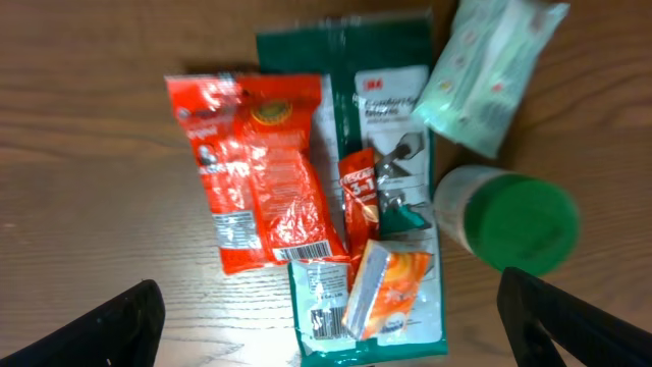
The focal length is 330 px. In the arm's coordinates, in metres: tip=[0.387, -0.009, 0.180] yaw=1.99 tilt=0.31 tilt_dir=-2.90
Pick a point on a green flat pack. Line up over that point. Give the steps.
Green flat pack: pixel (382, 112)
Spot straight below the gripper: (312, 205)
Gap right in the picture ≈ 0.056 m
Gap up in the picture ≈ 0.069 m
Picture right, in the arm's axes = (cos(yaw), sin(yaw)) = (cos(1.99), sin(1.99)) = (-0.407, 0.913)
Picture up, in the arm's axes = (-sin(yaw), cos(yaw)) = (-0.913, -0.407)
Move = gap right × picture right + gap up × picture up = 0.056 × (-0.407, 0.913) + 0.069 × (-0.913, -0.407) = (-0.086, 0.023) m
Target = tip + move = (0.387, -0.009) + (-0.086, 0.023) = (0.301, 0.014) m
Distance to move = √((-0.086)² + 0.023²) = 0.089 m
Lined up already (within 0.02 m)? 0.089 ≥ 0.02, so no
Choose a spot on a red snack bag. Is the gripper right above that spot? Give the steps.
Red snack bag: pixel (260, 168)
Spot straight below the gripper: (312, 205)
Gap right in the picture ≈ -0.037 m
Gap up in the picture ≈ 0.027 m
Picture right, in the arm's axes = (cos(yaw), sin(yaw)) = (cos(1.99), sin(1.99)) = (-0.407, 0.913)
Picture up, in the arm's axes = (-sin(yaw), cos(yaw)) = (-0.913, -0.407)
Move = gap right × picture right + gap up × picture up = -0.037 × (-0.407, 0.913) + 0.027 × (-0.913, -0.407) = (-0.010, -0.045) m
Target = tip + move = (0.387, -0.009) + (-0.010, -0.045) = (0.377, -0.054) m
Distance to move = √((-0.010)² + (-0.045)²) = 0.046 m
Lined up (within 0.02 m)? 0.046 ≥ 0.02, so no
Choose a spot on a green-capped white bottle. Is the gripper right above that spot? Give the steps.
Green-capped white bottle: pixel (514, 219)
Spot straight below the gripper: (312, 205)
Gap right in the picture ≈ 0.130 m
Gap up in the picture ≈ -0.003 m
Picture right, in the arm's axes = (cos(yaw), sin(yaw)) = (cos(1.99), sin(1.99)) = (-0.407, 0.913)
Picture up, in the arm's axes = (-sin(yaw), cos(yaw)) = (-0.913, -0.407)
Move = gap right × picture right + gap up × picture up = 0.130 × (-0.407, 0.913) + (-0.003) × (-0.913, -0.407) = (-0.050, 0.120) m
Target = tip + move = (0.387, -0.009) + (-0.050, 0.120) = (0.337, 0.111) m
Distance to move = √((-0.050)² + 0.120²) = 0.130 m
Lined up (within 0.02 m)? 0.130 ≥ 0.02, so no
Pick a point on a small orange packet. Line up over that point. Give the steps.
Small orange packet: pixel (387, 291)
Spot straight below the gripper: (312, 205)
Gap right in the picture ≈ 0.056 m
Gap up in the picture ≈ -0.063 m
Picture right, in the arm's axes = (cos(yaw), sin(yaw)) = (cos(1.99), sin(1.99)) = (-0.407, 0.913)
Picture up, in the arm's axes = (-sin(yaw), cos(yaw)) = (-0.913, -0.407)
Move = gap right × picture right + gap up × picture up = 0.056 × (-0.407, 0.913) + (-0.063) × (-0.913, -0.407) = (0.035, 0.077) m
Target = tip + move = (0.387, -0.009) + (0.035, 0.077) = (0.422, 0.068) m
Distance to move = √(0.035² + 0.077²) = 0.085 m
Lined up already (within 0.02 m)? 0.085 ≥ 0.02, so no
